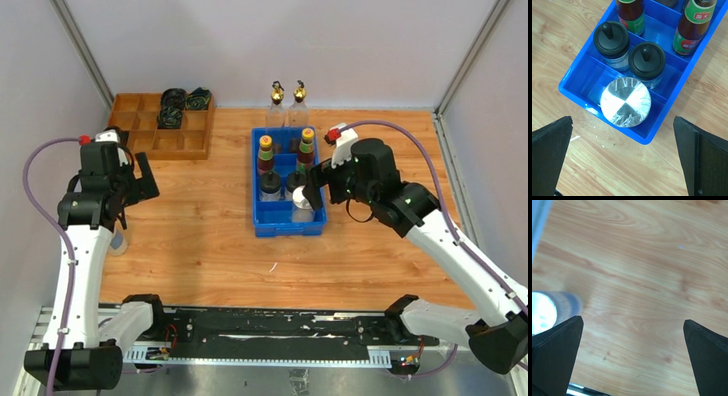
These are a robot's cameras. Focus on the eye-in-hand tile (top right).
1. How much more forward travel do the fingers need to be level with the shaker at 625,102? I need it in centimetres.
approximately 6.5cm
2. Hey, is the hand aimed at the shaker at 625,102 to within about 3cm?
no
